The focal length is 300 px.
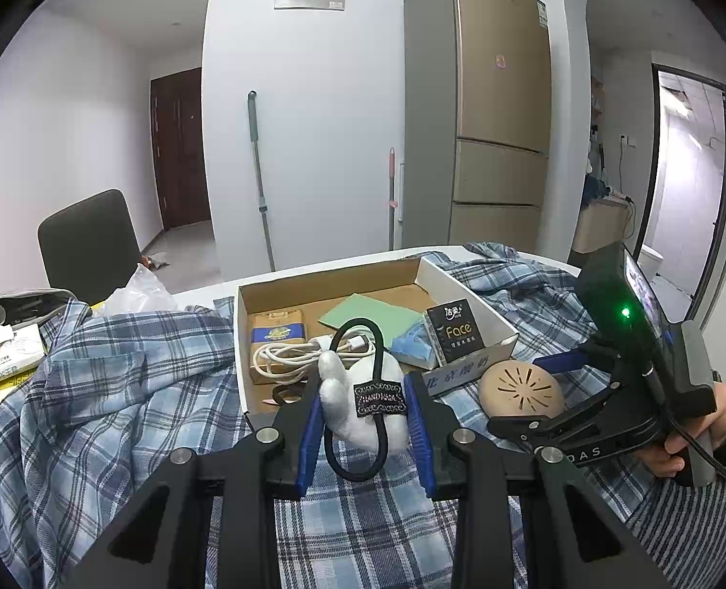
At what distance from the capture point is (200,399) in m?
0.222

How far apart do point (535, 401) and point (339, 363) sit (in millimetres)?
186

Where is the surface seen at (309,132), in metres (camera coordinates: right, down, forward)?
(-0.243, -0.737, 1.183)

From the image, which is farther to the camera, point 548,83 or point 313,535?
point 548,83

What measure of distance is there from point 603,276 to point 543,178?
131.2 centimetres

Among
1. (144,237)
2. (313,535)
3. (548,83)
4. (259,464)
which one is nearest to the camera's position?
(259,464)

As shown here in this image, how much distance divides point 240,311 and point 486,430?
25.5 centimetres

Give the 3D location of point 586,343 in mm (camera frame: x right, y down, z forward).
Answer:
(202, 43, 210)

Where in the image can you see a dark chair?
(85, 241)

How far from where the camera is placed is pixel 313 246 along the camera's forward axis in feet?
4.744

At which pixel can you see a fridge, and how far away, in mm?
(477,123), 888 mm

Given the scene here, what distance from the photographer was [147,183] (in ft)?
8.947

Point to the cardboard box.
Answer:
(338, 277)

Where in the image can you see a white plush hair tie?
(348, 411)

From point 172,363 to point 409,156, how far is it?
1368 millimetres

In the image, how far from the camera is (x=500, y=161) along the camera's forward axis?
985 millimetres

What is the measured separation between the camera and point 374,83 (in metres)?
1.141

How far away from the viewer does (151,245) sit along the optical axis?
111.94 inches

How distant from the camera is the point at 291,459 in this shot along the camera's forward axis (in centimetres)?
6.9

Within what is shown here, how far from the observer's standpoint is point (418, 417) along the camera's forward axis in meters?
0.088

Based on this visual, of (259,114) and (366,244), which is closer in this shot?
(259,114)
